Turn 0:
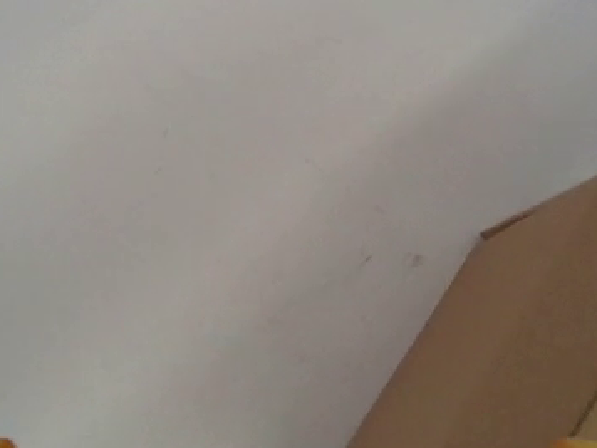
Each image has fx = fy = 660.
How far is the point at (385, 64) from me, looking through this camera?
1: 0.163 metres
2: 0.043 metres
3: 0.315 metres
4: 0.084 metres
3
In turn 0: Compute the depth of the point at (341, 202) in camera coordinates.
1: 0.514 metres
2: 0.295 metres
2
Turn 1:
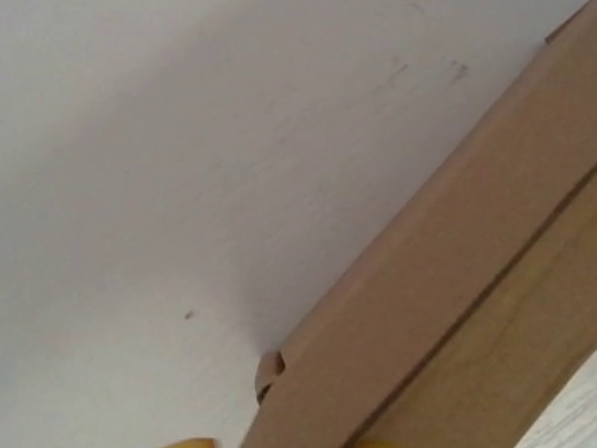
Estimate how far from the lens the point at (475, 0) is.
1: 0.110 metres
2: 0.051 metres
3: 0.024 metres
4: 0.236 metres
4
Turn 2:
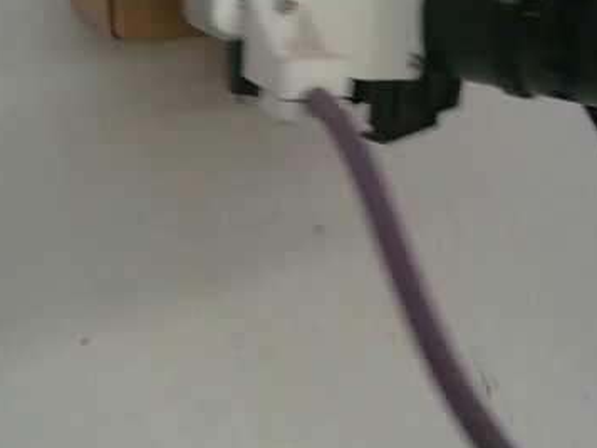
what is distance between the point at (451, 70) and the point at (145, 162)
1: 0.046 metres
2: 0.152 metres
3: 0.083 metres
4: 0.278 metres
2
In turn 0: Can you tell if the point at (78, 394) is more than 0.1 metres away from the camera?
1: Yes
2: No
1
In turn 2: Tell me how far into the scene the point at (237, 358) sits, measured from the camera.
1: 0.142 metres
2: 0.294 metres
2
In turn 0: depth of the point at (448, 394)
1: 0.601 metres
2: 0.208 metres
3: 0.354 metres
2
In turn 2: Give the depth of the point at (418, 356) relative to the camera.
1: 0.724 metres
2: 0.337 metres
2
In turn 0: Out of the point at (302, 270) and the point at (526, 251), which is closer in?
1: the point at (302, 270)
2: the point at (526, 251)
2
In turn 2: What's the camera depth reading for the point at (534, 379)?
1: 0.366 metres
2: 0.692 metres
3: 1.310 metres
1
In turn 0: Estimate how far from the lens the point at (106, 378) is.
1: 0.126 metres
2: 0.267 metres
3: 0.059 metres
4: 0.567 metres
2
